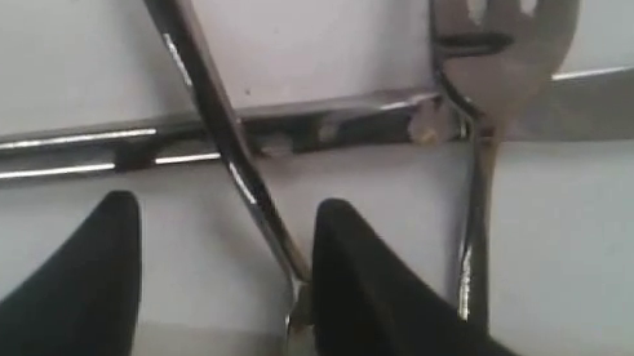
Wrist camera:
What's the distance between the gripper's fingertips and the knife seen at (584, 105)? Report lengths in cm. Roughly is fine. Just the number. 8
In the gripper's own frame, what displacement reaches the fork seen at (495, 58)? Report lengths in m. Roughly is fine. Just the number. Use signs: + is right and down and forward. [+0.05, -0.04, +0.01]
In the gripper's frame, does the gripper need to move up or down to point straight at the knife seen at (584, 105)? up
